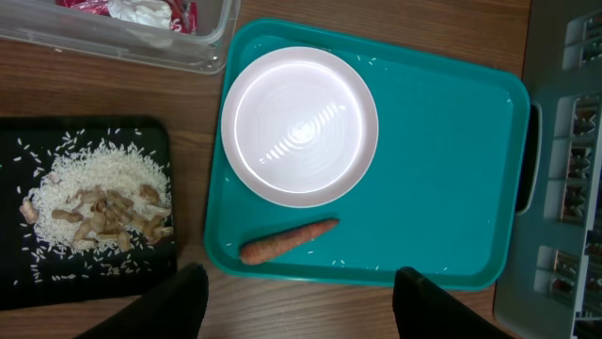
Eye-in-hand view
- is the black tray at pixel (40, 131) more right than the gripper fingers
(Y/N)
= N.
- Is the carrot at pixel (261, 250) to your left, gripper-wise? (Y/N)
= Y.
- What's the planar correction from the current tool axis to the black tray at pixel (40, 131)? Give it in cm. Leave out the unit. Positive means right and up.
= -27.7, -3.2
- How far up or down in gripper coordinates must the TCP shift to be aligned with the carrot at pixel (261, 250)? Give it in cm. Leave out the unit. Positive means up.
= -16.8
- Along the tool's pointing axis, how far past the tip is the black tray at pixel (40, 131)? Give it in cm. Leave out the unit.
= 23.5
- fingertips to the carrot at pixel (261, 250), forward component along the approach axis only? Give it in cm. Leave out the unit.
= 20.9
